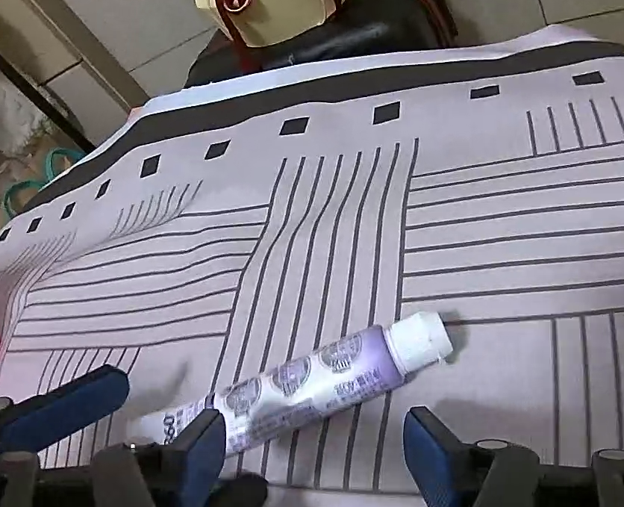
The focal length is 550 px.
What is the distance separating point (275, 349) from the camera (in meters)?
0.201

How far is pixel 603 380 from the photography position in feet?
0.462

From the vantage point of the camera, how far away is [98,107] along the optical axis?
115.5cm

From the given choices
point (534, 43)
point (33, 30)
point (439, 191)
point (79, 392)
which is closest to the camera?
point (79, 392)

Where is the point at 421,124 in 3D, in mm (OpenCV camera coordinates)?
(51, -60, 250)

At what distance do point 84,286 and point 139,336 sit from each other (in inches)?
2.82

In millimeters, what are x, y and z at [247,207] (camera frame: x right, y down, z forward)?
(-31, -22, 264)

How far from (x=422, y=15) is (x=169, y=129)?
0.373 metres

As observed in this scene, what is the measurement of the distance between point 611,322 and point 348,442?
0.295ft

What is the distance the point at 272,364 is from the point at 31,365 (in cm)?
16.4

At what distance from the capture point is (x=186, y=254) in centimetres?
26.4

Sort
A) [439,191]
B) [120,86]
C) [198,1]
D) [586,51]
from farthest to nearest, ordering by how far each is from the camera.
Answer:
[120,86] > [198,1] > [586,51] > [439,191]

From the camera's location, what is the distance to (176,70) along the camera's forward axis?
917mm

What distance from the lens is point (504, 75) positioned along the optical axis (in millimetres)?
255

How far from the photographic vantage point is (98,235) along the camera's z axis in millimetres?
328

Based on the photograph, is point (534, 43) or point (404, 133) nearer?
point (404, 133)

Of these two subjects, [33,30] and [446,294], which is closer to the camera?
[446,294]

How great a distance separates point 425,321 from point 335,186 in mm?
101

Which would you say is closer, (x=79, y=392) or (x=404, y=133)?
(x=79, y=392)

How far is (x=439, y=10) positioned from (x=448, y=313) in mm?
556

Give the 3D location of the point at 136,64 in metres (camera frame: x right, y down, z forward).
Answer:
(-0.309, -0.339, 0.912)

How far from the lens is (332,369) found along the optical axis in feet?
0.546

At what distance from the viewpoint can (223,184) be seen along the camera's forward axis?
0.285 metres
